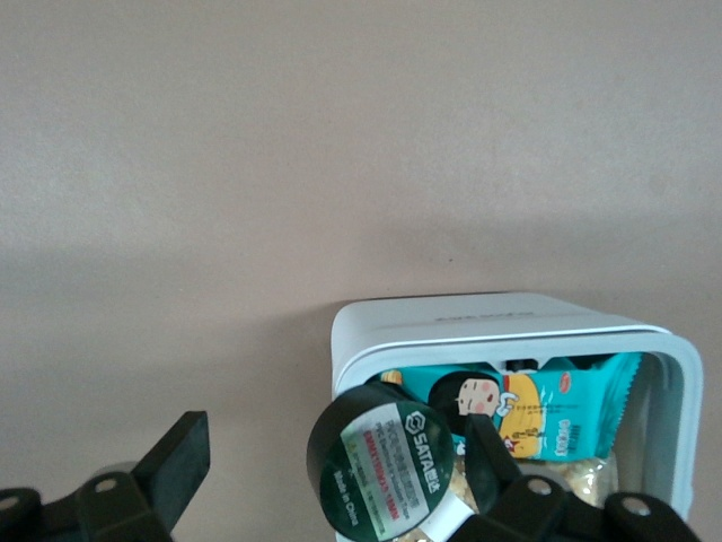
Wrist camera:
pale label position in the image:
<384, 457>
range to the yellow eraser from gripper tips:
not in the image
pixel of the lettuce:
not in the image
